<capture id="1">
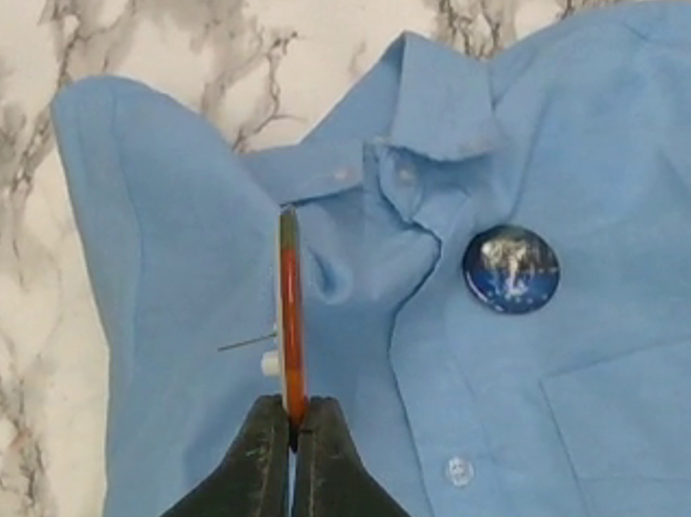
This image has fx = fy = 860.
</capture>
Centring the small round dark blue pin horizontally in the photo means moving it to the left.
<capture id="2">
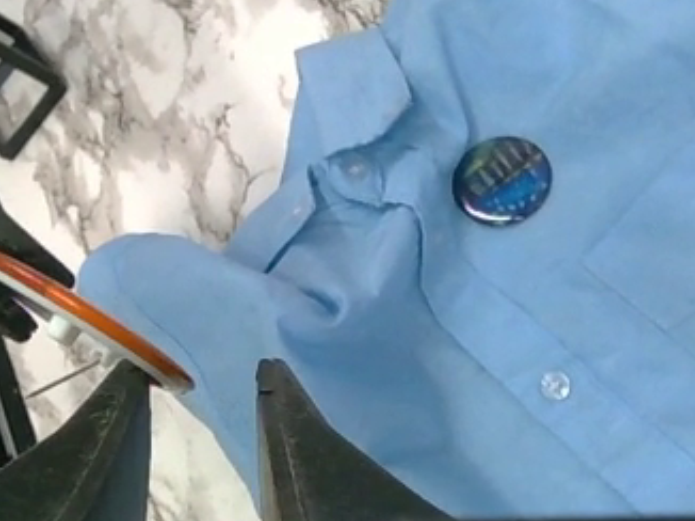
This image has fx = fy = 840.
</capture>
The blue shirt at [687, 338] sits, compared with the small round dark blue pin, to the right in the photo.
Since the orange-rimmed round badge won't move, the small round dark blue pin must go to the left in the image to meet it.
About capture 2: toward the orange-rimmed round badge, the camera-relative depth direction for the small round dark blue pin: closer
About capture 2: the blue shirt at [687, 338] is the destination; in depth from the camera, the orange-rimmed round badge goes farther
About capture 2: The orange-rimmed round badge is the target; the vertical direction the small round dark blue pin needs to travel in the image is down.
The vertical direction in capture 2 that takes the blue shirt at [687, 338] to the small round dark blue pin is up.
